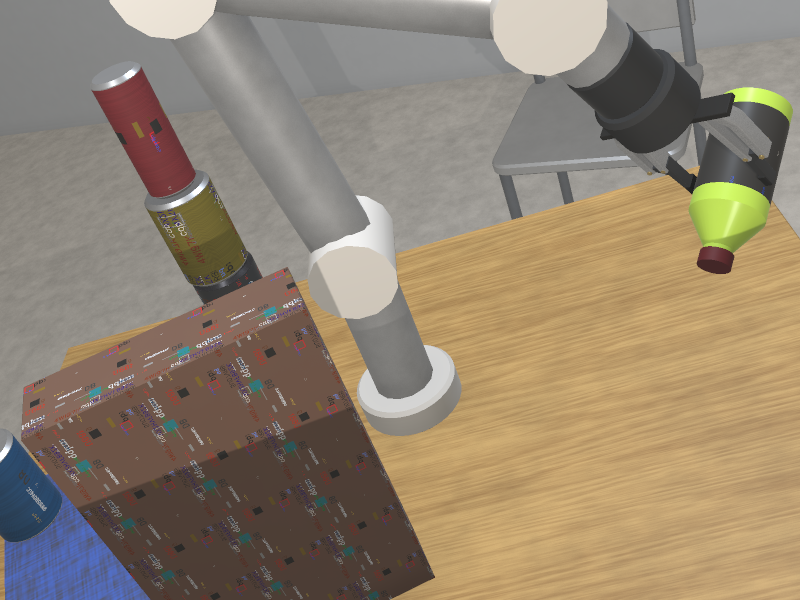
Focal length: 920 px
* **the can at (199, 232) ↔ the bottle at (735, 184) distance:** 0.531 m.
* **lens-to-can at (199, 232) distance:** 0.963 m.
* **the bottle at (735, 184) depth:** 0.805 m.
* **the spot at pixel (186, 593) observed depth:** 0.716 m.
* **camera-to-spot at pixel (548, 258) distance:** 1.101 m.
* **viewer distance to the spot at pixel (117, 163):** 4.067 m.
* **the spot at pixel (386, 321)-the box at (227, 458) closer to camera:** The box at (227, 458).
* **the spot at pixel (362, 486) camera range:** 0.716 m.
